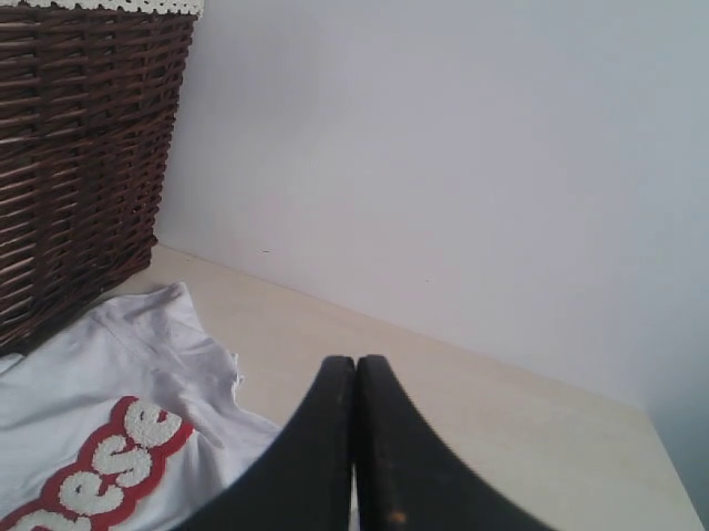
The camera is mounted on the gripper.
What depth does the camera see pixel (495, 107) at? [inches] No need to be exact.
About 23 inches.
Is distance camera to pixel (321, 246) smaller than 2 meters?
Yep.
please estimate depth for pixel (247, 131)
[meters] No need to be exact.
About 0.64 meters.
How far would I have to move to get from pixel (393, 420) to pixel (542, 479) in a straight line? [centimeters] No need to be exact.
About 55 centimeters.
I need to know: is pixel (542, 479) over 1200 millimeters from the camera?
Nope.
